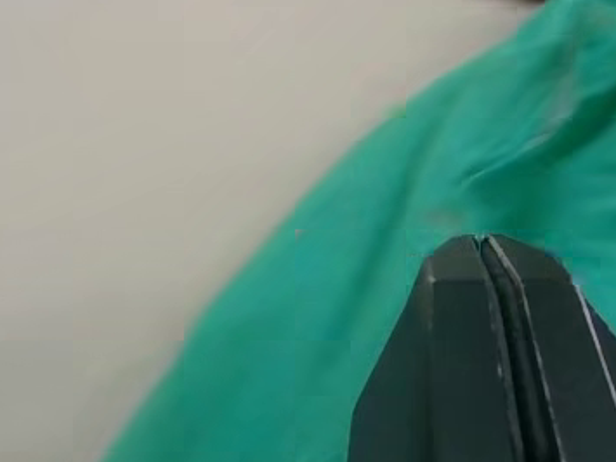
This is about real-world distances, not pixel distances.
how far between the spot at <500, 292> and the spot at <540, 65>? 17.3 cm
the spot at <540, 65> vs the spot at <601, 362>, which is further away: The spot at <540, 65>
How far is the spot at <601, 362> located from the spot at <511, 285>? 1.3 cm
